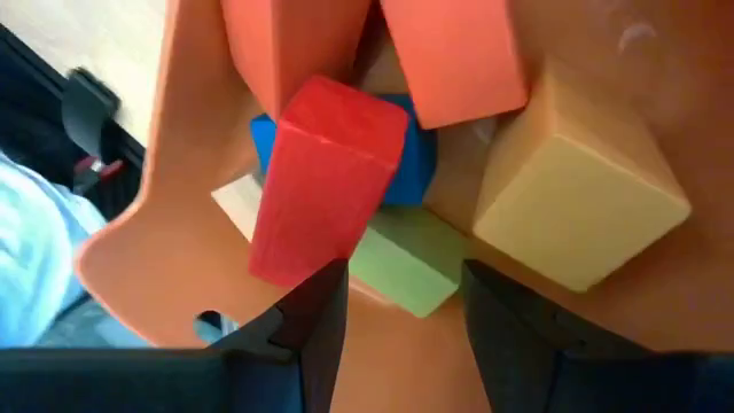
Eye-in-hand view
Relative to my fingers, the red block at [335, 161] is on my left.
In the gripper's frame, the red block at [335, 161] sits relative to its pointing line, up or down, at 3.4cm up.
The blue block at [414, 176] is located 3.2cm from the end effector's fingertips.
The forward offset of the green block at [411, 248] from the gripper's fingertips along the gripper's pointing direction is 2.5cm.
The red block at [335, 161] lies at roughly 9.3cm from the camera.
